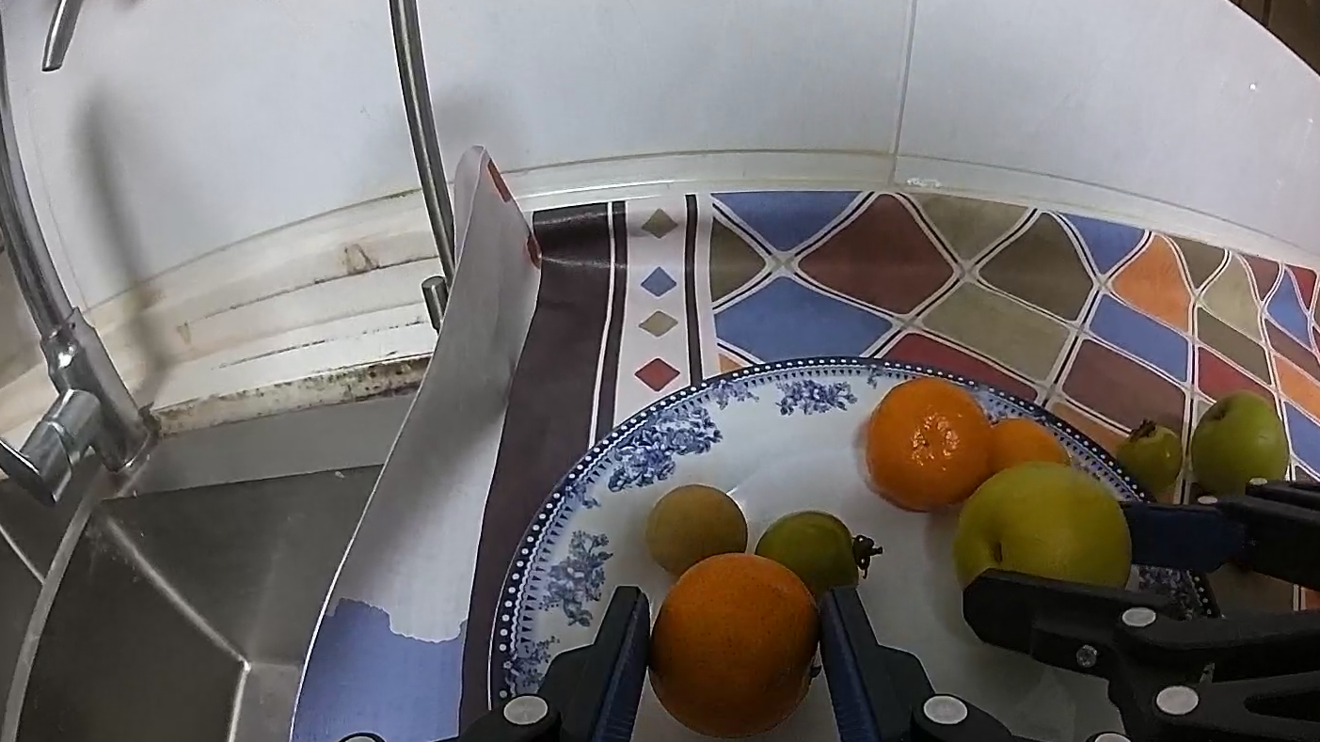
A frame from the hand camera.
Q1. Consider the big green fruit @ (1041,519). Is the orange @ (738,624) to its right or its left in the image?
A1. left

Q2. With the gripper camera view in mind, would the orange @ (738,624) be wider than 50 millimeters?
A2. no

